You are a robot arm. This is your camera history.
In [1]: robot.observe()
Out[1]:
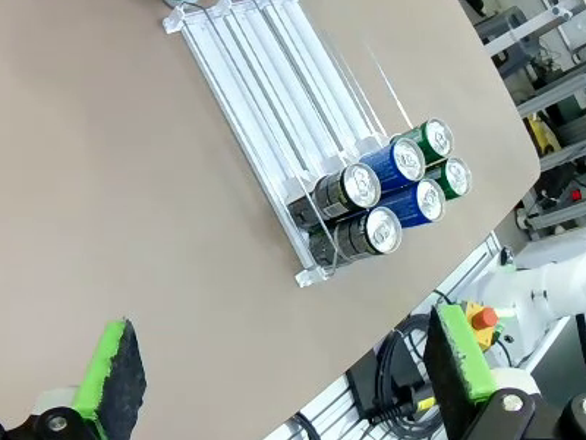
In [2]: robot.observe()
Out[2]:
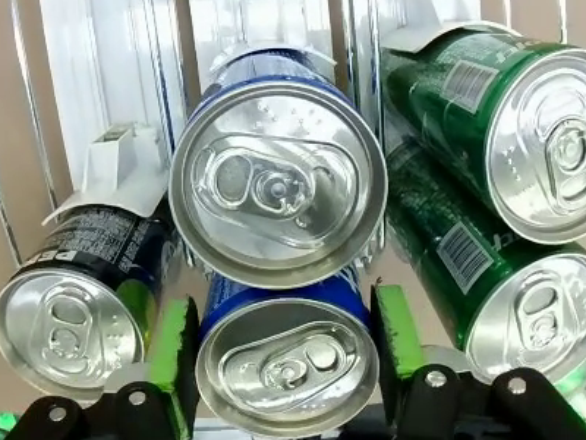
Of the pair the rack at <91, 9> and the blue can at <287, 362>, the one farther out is the rack.
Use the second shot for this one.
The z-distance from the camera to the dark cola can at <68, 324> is 15.4 cm.
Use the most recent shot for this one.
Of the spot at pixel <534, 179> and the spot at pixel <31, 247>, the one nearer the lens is the spot at pixel <534, 179>.
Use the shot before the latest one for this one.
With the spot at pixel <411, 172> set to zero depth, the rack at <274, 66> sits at 10.4 cm.
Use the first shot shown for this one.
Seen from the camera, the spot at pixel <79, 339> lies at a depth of 49.9 cm.
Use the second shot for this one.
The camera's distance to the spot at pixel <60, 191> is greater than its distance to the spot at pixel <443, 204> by 8.1 cm.
